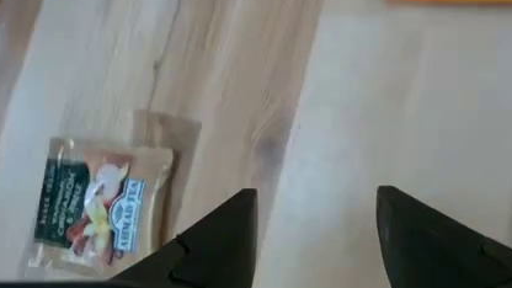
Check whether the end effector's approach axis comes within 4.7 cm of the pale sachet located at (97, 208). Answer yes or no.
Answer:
no
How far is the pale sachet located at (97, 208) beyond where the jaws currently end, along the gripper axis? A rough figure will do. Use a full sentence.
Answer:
Along where the gripper points, the separation between its tips and the pale sachet located at (97, 208) is 7 cm.
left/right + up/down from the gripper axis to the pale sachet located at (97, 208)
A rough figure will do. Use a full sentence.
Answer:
The alignment correction needed for the pale sachet located at (97, 208) in the end effector's frame is 10 cm left and 4 cm down.
